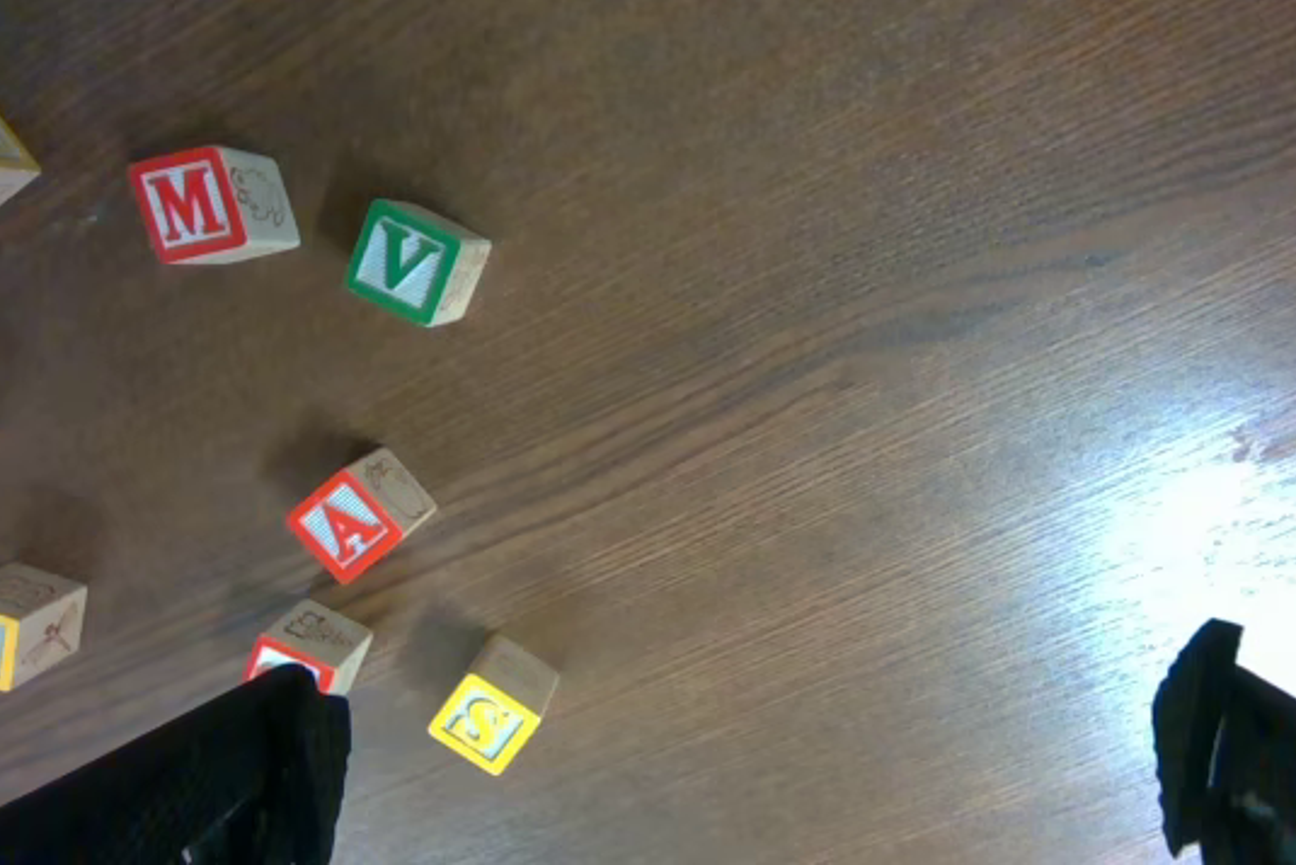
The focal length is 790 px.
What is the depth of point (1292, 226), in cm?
25.7
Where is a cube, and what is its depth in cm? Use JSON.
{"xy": [15, 611], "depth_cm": 27.7}
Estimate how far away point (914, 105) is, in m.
0.25
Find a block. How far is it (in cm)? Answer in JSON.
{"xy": [417, 260], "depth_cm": 23.9}
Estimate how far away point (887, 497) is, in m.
0.28
